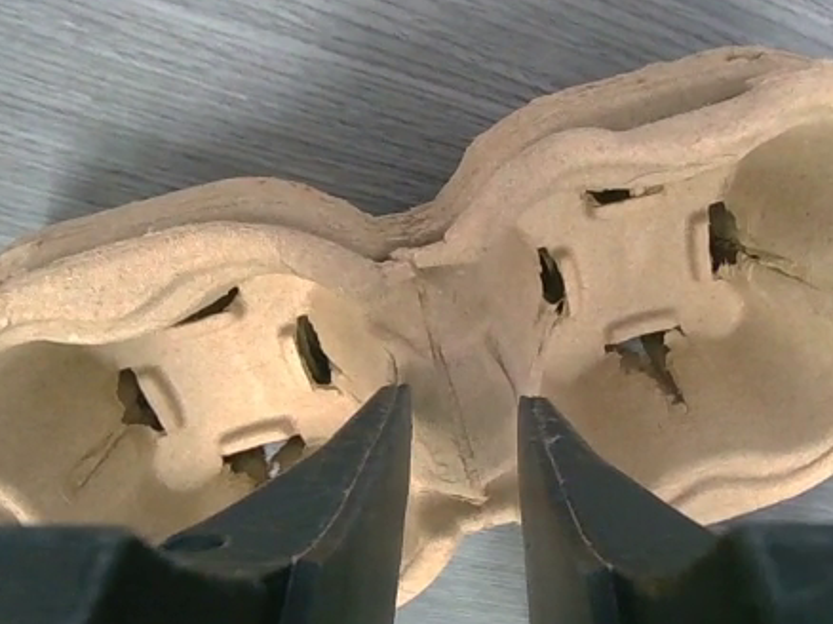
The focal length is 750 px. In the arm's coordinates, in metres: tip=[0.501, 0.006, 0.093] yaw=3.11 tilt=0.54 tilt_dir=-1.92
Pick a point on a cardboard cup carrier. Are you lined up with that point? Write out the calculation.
Cardboard cup carrier: at (436, 311)
Where the gripper would land: (460, 410)
Offset right in the image ≈ -0.005 m
Offset up in the image ≈ 0.022 m
Image right, in the arm's axes = (cos(yaw), sin(yaw)) = (cos(3.11), sin(3.11)) = (-1.000, 0.032)
Image up, in the arm's axes = (-sin(yaw), cos(yaw)) = (-0.032, -1.000)
Move = offset right × image right + offset up × image up = -0.005 × (-1.000, 0.032) + 0.022 × (-0.032, -1.000) = (0.004, -0.022) m
Target = tip + move = (0.501, 0.006) + (0.004, -0.022) = (0.505, -0.016) m
Length of the move = √(0.004² + (-0.022)²) = 0.022 m
Lined up (within 0.02 m)? 0.022 ≥ 0.02, so no
